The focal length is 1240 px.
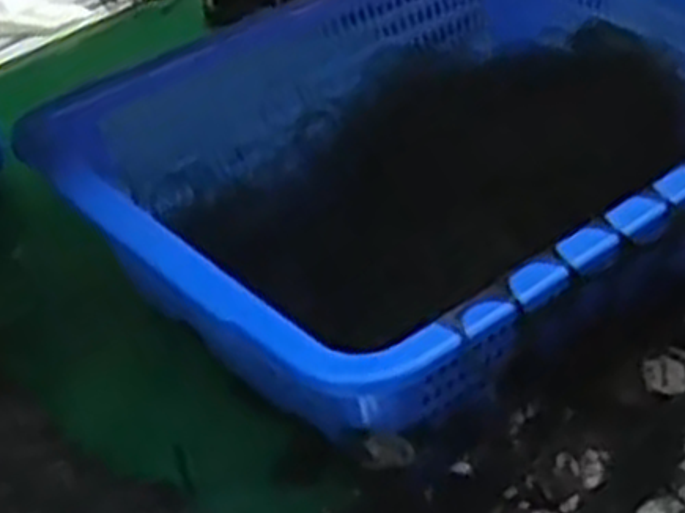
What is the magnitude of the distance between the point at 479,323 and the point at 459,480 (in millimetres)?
106

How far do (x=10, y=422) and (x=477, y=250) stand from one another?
0.261 meters

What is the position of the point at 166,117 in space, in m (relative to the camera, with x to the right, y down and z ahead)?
(-0.100, -0.079, 0.713)

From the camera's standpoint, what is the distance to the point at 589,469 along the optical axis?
561 mm

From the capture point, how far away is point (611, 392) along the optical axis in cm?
58.4

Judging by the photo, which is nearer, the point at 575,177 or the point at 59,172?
the point at 59,172

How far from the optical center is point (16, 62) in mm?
946

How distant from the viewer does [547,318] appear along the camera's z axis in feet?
1.784

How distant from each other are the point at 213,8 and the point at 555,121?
354 mm

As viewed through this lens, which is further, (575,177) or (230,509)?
(575,177)

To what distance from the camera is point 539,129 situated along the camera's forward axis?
0.735 metres

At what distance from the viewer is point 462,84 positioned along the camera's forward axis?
77.6cm

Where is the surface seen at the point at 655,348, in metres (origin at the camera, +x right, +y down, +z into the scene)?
(0.153, 0.045, 0.594)

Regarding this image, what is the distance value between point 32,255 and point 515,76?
34.1cm

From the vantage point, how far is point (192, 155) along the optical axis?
72.3 centimetres

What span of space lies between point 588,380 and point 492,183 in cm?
18.5

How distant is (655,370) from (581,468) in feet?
0.216

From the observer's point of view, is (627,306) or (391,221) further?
(391,221)

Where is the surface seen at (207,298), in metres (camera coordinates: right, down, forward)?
(-0.057, 0.018, 0.525)

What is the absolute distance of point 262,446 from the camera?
608mm

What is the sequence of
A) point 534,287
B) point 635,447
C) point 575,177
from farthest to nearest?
point 575,177
point 635,447
point 534,287

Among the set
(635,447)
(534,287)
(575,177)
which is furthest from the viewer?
(575,177)

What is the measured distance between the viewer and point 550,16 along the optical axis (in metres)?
0.797
